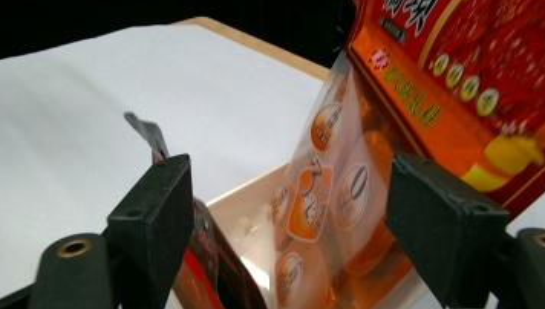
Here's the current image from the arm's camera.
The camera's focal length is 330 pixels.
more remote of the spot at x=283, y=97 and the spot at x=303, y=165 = spot at x=283, y=97
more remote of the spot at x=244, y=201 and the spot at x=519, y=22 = spot at x=244, y=201
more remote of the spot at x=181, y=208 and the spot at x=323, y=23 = spot at x=323, y=23
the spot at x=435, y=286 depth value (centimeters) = 7.6
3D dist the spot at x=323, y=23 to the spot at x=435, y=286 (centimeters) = 176.7
